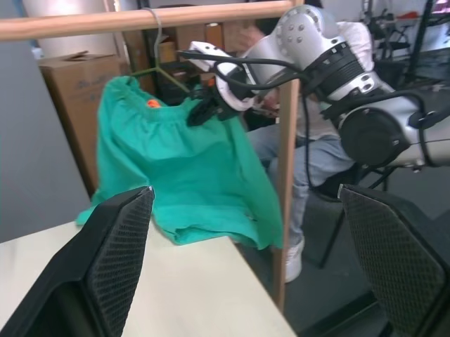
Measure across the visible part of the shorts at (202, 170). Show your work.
Physical span ≈ 32.1 cm
Endpoints: (96, 149), (271, 184)
Span in the image = √((271 − 96)² + (184 − 149)²) = 178 px
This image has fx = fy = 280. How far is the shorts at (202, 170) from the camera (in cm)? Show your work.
Depth = focal length × physical span ÷ span in the image = 280 × 32.1 ÷ 178 = 50.5 cm
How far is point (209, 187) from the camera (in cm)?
49.1
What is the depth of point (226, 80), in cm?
34.0
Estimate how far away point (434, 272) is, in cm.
6.1
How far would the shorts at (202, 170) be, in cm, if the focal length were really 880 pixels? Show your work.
Depth = focal length × physical span ÷ span in the image = 880 × 32.1 ÷ 178 = 158.7 cm
